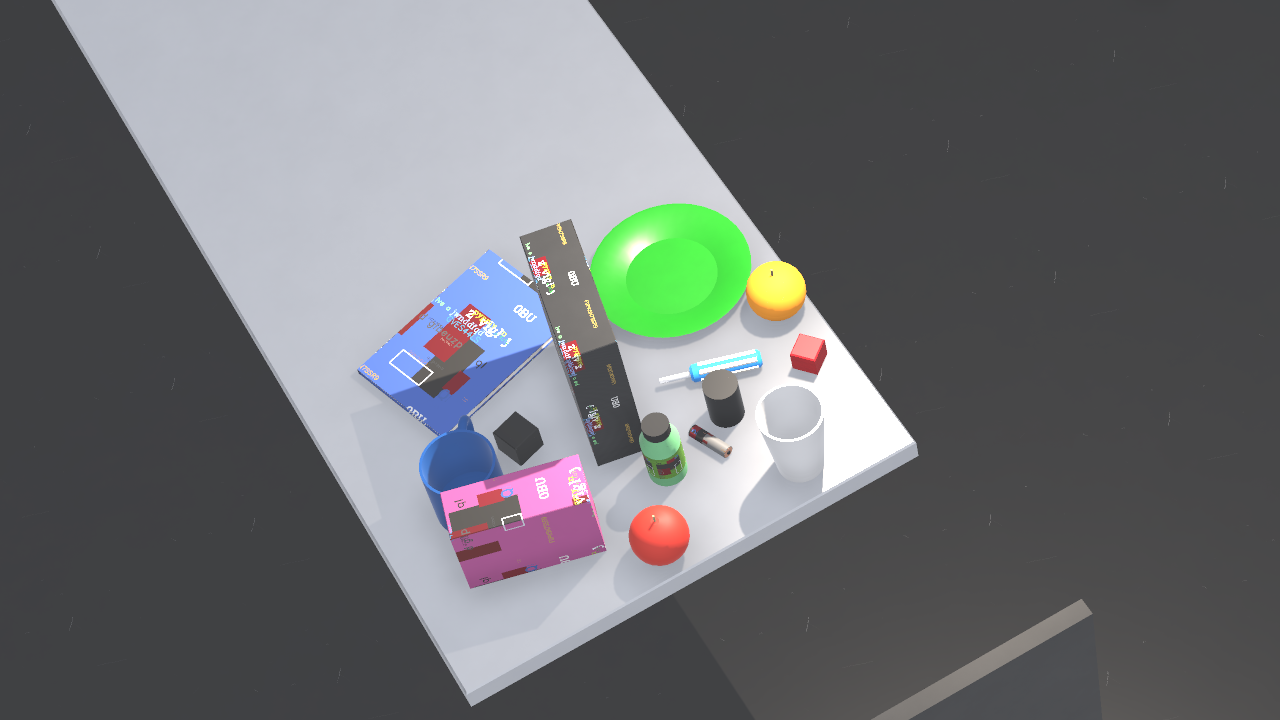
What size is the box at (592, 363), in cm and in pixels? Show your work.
Actual size ≈ 26.3 cm
Opposite edges: (544, 228), (625, 455)
Size in pixels = sqrt((625 - 544)^2 + (455 - 228)^2) = 241 px
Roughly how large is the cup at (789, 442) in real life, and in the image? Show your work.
Actual size ≈ 10.5 cm
Opposite edges: (788, 383), (791, 480)
Size in pixels = sqrt((791 - 788)^2 + (480 - 383)^2) = 97 px
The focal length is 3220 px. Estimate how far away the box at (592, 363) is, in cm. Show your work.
Depth = focal length * actual size / size in pixels = 3220 * 26.3 / 241 = 351.4 cm
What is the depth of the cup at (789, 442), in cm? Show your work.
Depth = focal length * actual size / size in pixels = 3220 * 10.5 / 97 = 348.6 cm
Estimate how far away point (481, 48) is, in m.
3.82
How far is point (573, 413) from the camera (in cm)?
350.7
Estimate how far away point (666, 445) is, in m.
3.38
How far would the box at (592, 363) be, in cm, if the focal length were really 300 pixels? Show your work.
Depth = focal length * actual size / size in pixels = 300 * 26.3 / 241 = 32.7 cm
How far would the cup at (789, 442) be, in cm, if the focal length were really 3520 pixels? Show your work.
Depth = focal length * actual size / size in pixels = 3520 * 10.5 / 97 = 381.0 cm
